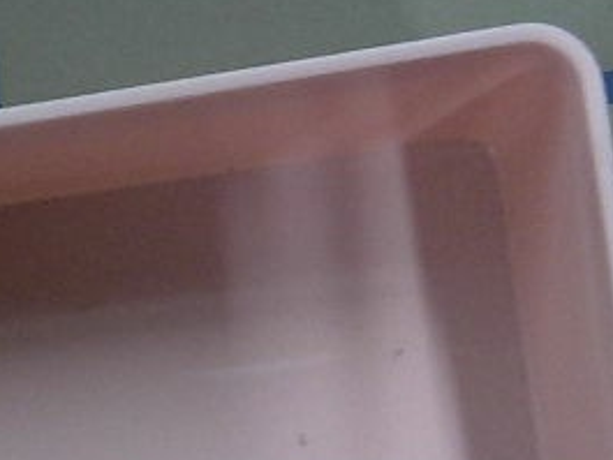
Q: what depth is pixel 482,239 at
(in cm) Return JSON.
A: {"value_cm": 32.7}
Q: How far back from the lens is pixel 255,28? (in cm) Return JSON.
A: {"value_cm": 33.6}
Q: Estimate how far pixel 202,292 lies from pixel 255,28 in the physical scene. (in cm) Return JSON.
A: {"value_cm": 8.5}
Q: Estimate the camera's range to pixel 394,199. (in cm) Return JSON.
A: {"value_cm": 32.9}
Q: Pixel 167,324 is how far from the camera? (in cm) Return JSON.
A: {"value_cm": 33.1}
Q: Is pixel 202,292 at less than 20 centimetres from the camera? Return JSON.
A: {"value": false}
